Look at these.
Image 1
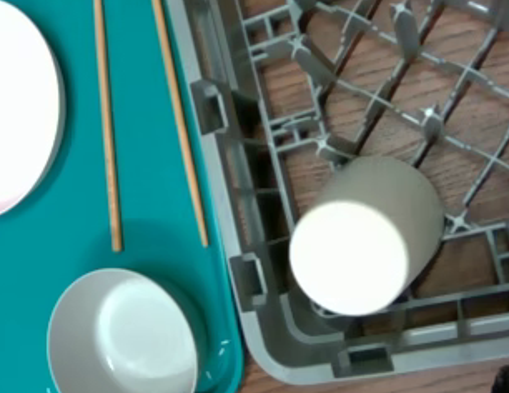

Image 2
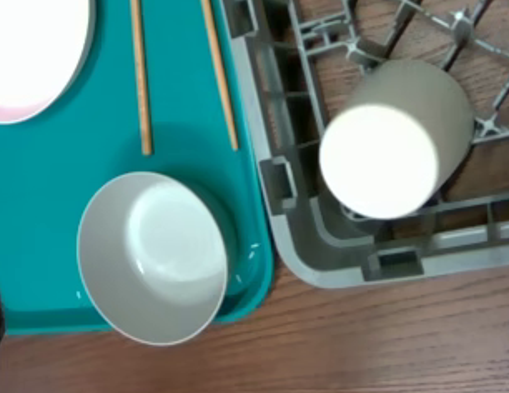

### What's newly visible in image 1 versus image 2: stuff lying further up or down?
up

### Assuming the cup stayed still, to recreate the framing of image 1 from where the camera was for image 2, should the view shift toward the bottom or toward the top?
toward the top

